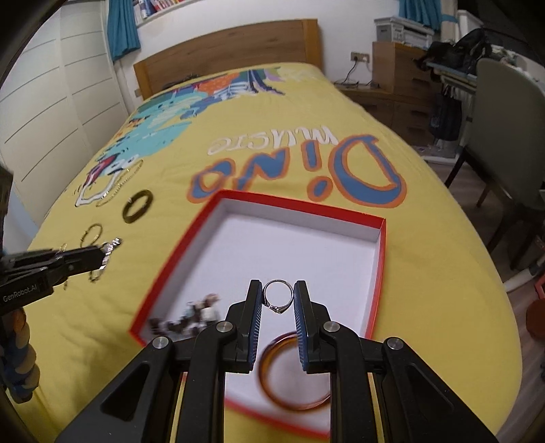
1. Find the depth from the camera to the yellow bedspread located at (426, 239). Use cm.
21.3
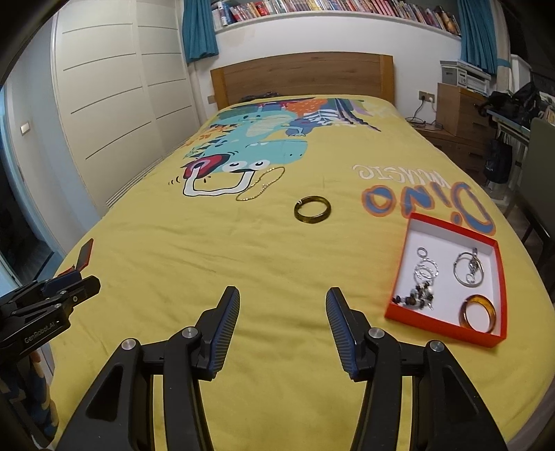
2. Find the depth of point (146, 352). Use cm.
6.3
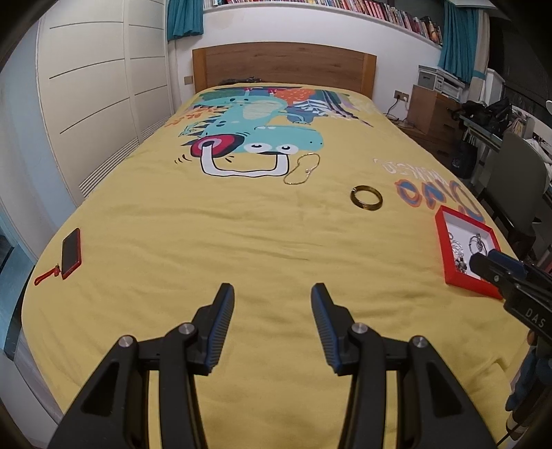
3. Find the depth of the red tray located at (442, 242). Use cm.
34.1
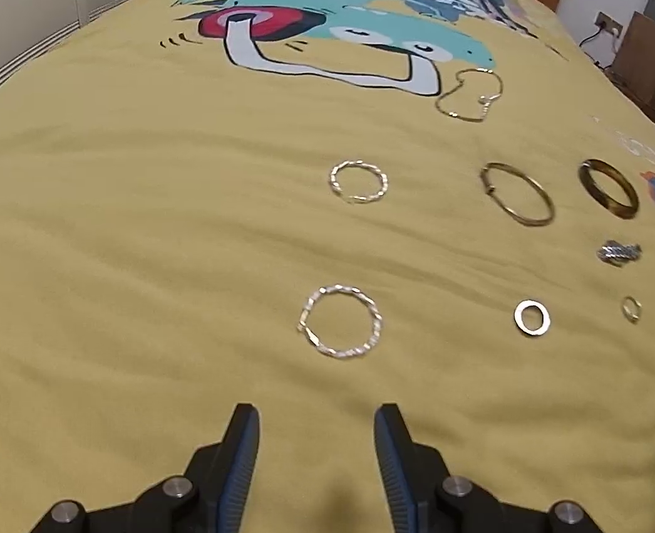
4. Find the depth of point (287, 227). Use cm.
22.2
